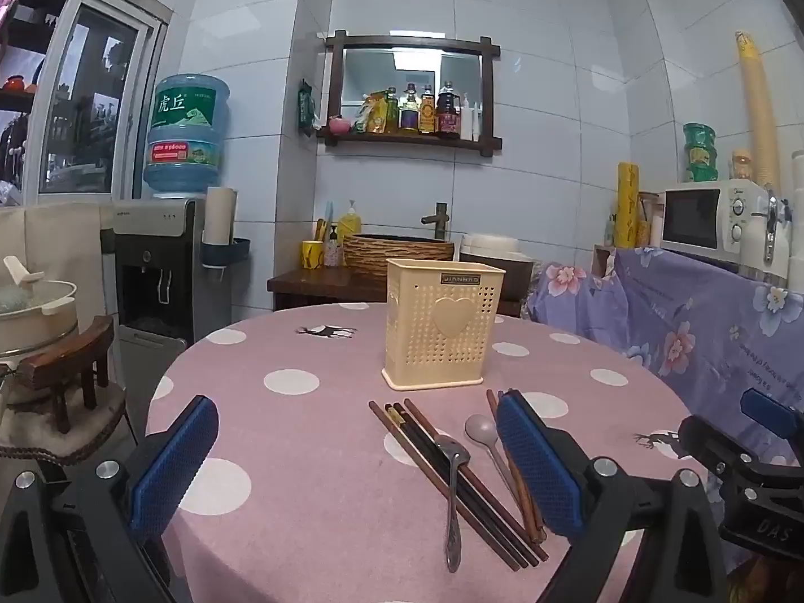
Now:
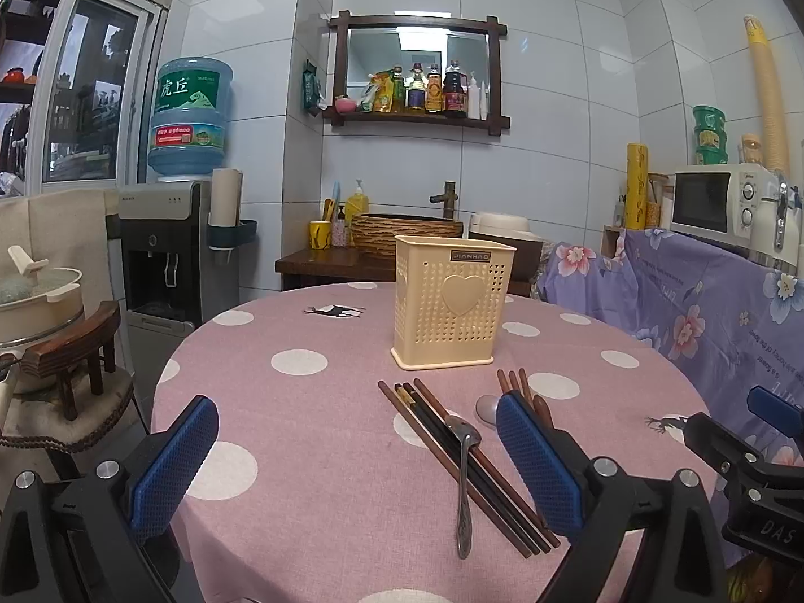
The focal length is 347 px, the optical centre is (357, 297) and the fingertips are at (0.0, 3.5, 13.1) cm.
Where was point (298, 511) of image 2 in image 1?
[291, 527]
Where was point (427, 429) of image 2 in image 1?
[417, 448]
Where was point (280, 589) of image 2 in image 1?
[275, 601]
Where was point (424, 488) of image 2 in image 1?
[415, 506]
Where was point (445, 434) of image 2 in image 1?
[435, 453]
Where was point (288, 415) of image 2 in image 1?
[281, 434]
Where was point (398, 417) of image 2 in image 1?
[389, 437]
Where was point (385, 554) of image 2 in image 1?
[377, 569]
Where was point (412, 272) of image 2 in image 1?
[403, 295]
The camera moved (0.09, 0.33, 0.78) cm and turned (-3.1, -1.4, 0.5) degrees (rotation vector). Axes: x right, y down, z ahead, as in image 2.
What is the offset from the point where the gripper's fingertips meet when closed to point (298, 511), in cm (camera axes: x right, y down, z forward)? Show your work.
Match in image 1: (291, 527)
Lens distortion: too large to triangulate
Depth by eye ≈ 20.2 cm
Right of the camera ≈ -4.0 cm
Down from the camera ≈ 14.7 cm
From the fingertips = (right, down, depth) - fingertips = (-4.0, 14.7, 20.2) - (0.0, 3.5, 13.1) = (-4.0, 11.2, 7.1) cm
Would closing now pinch that exact spot? no
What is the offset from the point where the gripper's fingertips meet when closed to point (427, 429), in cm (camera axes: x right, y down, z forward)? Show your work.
Match in image 1: (417, 448)
Lens distortion: small
Without the rotation = (417, 448) rotated by (3.1, 1.4, -0.5) degrees = (426, 426)
Parallax in y = 426 - 429 = -3 px, too small to triangulate
Depth by eye ≈ 30.0 cm
Right of the camera ≈ 6.5 cm
Down from the camera ≈ 12.2 cm
From the fingertips = (right, down, depth) - fingertips = (6.5, 12.2, 30.0) - (0.0, 3.5, 13.1) = (6.5, 8.7, 16.9) cm
Would closing now pinch that exact spot? no
